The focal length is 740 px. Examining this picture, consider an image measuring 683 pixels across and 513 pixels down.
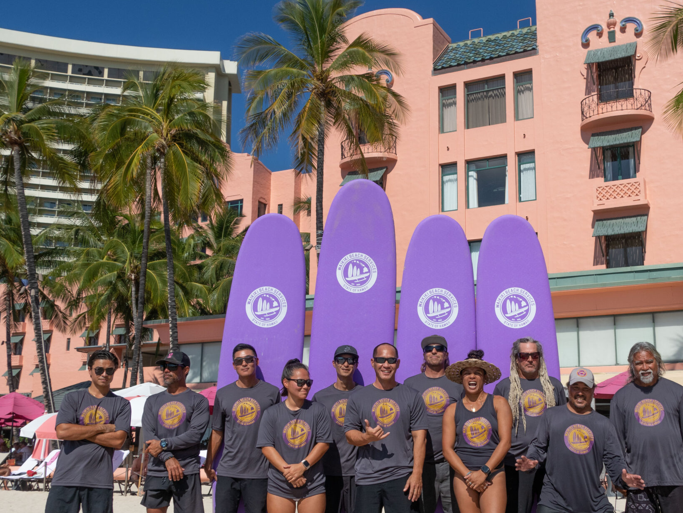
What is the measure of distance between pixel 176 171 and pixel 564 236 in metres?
12.8

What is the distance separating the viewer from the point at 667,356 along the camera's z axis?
1957 centimetres

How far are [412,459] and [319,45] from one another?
18.4m

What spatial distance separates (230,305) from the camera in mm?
7165

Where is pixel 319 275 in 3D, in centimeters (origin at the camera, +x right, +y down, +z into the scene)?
(-20, 18, 699)

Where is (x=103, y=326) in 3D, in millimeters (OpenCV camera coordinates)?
(-15584, 4602, 49155)

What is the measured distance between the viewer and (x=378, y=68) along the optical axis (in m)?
28.2

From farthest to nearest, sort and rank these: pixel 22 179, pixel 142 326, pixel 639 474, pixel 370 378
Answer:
pixel 142 326
pixel 22 179
pixel 370 378
pixel 639 474

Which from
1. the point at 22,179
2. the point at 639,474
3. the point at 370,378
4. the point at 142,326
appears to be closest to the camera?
the point at 639,474

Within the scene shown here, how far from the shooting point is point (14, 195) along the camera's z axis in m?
47.1

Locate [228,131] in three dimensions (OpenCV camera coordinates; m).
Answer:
(-10.60, -11.79, 70.73)

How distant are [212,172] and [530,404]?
18.4 meters

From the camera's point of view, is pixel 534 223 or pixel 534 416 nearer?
pixel 534 416

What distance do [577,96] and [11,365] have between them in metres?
32.1

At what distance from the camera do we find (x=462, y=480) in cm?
496

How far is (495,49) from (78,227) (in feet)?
65.9

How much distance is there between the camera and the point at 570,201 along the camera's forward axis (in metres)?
24.8

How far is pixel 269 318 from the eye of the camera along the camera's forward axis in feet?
22.6

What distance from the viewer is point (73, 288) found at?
4272cm

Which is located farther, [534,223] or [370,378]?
[534,223]

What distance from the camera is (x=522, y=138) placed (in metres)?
26.1

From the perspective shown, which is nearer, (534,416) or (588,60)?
(534,416)

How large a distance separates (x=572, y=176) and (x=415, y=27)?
891 centimetres
